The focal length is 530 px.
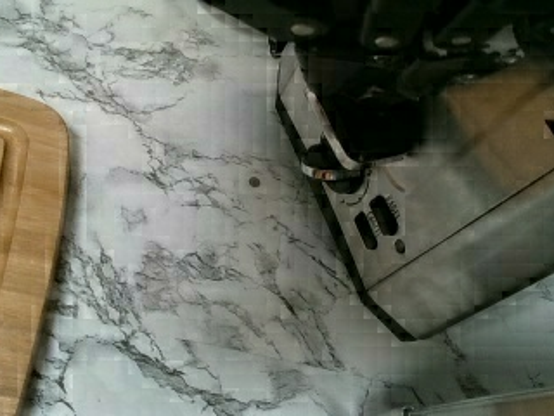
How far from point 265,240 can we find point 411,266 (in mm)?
81

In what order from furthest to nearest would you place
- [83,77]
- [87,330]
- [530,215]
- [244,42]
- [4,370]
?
[244,42] > [83,77] > [87,330] > [4,370] > [530,215]

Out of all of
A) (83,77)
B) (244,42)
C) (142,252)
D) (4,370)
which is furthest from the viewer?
(244,42)

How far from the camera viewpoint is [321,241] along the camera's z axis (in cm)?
27.3

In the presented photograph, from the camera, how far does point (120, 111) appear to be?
0.884ft

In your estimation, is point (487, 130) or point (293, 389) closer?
point (487, 130)

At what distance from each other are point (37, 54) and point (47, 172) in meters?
0.081

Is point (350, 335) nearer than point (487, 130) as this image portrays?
No

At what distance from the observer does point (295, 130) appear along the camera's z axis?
0.869 ft

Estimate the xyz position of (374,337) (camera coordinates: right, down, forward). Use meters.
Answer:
(0.047, 0.062, 0.260)

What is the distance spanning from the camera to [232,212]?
0.265 m

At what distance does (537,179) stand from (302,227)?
136 mm

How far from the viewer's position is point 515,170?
0.519 ft

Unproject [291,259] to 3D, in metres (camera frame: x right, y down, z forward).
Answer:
(0.007, 0.025, 0.264)

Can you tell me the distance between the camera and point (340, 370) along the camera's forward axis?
0.248m

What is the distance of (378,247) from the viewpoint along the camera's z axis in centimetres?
22.3

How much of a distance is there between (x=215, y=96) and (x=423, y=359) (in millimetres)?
174

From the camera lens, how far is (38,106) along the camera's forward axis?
0.772 ft

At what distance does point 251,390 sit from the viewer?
23.1 centimetres

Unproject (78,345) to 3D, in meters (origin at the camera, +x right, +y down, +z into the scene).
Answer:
(-0.081, 0.056, 0.217)

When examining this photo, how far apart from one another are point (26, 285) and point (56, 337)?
1.06 inches

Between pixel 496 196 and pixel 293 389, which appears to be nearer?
pixel 496 196

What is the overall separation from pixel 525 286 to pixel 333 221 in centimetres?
9.4
